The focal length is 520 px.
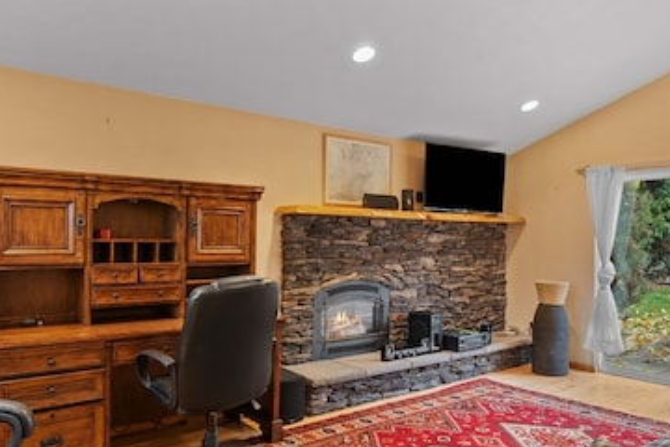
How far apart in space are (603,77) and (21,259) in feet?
15.1

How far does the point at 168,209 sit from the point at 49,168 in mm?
740

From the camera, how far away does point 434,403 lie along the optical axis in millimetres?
4060

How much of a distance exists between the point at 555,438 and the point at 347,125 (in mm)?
2881

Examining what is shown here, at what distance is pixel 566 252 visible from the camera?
529 cm

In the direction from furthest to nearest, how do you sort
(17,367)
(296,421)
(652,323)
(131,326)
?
(652,323) → (296,421) → (131,326) → (17,367)

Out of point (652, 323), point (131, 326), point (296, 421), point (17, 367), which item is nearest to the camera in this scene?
point (17, 367)

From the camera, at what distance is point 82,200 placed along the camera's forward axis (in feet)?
10.0

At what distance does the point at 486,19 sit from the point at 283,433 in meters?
3.07

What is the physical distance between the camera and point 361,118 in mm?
4448

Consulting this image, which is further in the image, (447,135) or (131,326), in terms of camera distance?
(447,135)

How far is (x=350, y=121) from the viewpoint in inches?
176

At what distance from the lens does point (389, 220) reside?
490 centimetres

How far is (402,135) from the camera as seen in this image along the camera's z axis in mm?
4873

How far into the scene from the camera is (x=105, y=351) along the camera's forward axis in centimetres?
280

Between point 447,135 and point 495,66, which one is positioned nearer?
point 495,66

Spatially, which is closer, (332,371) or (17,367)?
(17,367)

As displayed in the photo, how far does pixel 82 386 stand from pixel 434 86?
3.20 meters

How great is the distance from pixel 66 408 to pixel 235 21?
2294mm

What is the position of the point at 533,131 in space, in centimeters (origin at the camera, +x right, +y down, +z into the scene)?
(205, -95, 530)

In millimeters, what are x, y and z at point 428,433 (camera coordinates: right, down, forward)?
(634, 1403, 3437)

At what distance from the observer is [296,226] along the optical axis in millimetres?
4257

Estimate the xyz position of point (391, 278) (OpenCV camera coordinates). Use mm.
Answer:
(545, 522, 4895)
